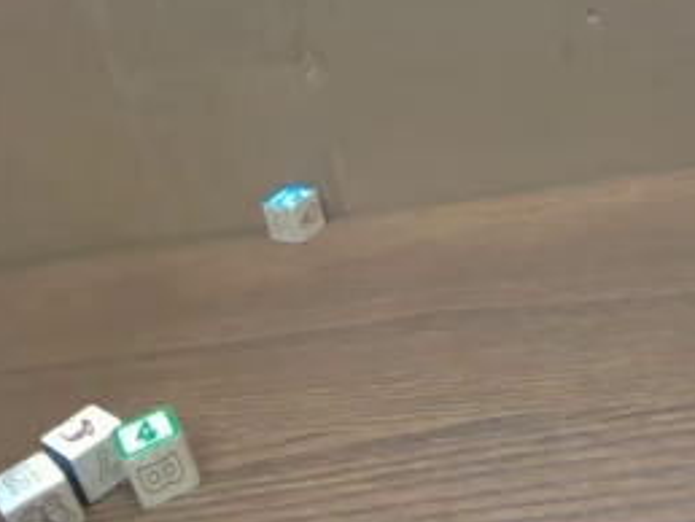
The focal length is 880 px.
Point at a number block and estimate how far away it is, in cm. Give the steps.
Position in the image: (152, 445)
Edge pixels: (141, 419), (174, 495)
Size in pixels = √((174 − 141)² + (495 − 419)²) = 83 px
Real size ≈ 3.9 cm
Distance from the camera = focal length × real size ÷ size in pixels = 880 × 3.9 ÷ 83 = 41.3 cm
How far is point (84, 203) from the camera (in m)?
0.70
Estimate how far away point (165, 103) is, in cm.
64.2
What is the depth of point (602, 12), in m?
0.56
